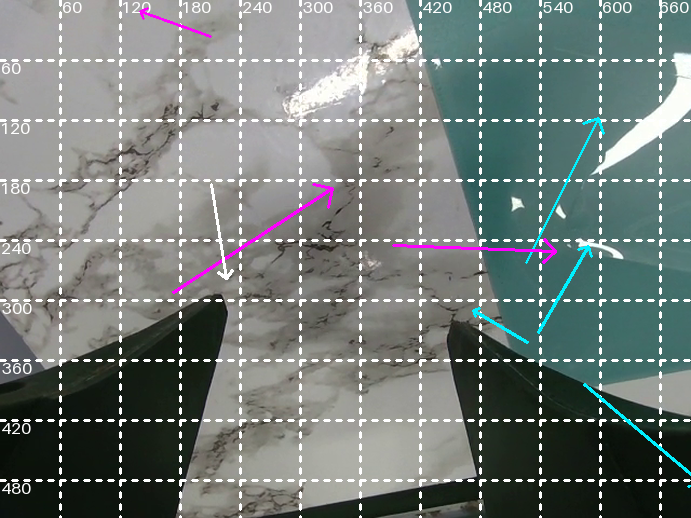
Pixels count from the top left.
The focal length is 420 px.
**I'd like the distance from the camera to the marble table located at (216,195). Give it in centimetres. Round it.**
The depth of the marble table located at (216,195) is 19 centimetres.

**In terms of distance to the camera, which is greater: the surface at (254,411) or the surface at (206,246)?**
Measured from the camera, the farther of the surface at (254,411) and the surface at (206,246) is the surface at (254,411).

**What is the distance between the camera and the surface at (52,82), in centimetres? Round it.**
The range from the camera to the surface at (52,82) is 18 centimetres.

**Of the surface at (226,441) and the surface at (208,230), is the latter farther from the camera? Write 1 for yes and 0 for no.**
0

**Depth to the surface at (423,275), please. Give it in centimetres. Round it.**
The photo places the surface at (423,275) at a depth of 19 centimetres.

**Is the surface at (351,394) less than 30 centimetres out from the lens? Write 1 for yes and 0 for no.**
1

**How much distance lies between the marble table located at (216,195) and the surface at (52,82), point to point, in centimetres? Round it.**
Between the marble table located at (216,195) and the surface at (52,82), the distance is 9 centimetres.

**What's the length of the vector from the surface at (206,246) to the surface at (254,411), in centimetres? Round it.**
The 3D distance between the surface at (206,246) and the surface at (254,411) comes to 10 centimetres.

